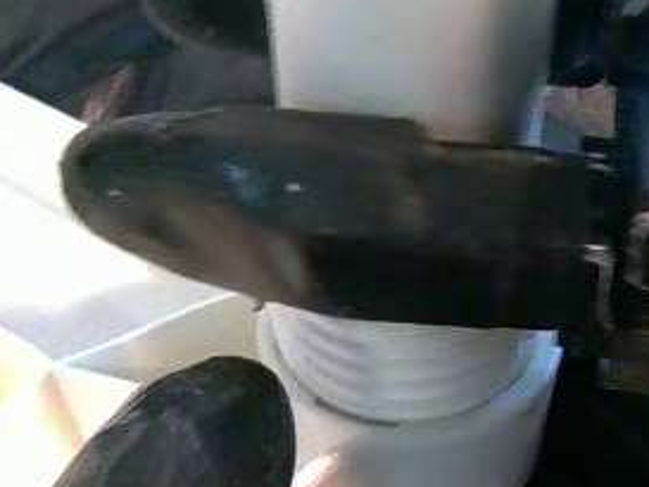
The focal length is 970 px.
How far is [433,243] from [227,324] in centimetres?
8.4

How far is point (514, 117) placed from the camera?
119 millimetres

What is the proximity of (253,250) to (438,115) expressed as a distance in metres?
0.029

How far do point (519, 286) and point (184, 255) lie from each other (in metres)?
0.037

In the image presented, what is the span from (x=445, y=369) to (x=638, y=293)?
0.155ft

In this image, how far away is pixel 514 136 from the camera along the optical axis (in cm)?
12.1

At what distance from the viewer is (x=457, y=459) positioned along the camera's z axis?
0.517ft

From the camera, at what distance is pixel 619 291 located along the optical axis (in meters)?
0.104

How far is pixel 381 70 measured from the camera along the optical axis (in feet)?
0.367

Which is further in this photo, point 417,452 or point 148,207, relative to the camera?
point 417,452

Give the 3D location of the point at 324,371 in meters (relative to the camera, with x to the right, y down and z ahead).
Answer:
(0.000, 0.020, 0.152)

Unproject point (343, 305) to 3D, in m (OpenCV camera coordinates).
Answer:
(0.002, 0.007, 0.104)

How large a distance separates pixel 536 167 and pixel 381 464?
72 millimetres

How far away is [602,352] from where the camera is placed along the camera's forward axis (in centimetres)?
11.1

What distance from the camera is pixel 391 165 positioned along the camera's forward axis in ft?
0.333

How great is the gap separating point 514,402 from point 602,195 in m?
0.063

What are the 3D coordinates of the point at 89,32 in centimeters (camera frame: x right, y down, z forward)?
(-7.5, -6.8, 32.9)

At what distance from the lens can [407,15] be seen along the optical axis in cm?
10.7

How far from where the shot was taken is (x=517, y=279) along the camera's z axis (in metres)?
0.100

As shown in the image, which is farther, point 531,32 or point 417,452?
point 417,452
